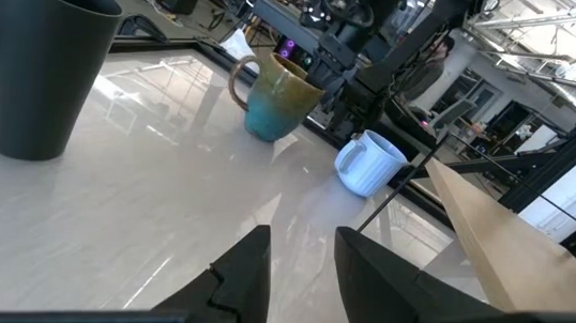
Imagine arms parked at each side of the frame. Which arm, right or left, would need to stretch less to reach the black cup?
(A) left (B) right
A
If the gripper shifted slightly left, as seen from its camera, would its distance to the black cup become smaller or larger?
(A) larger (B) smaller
B
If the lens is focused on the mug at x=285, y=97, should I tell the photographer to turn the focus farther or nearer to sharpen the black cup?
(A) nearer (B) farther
A
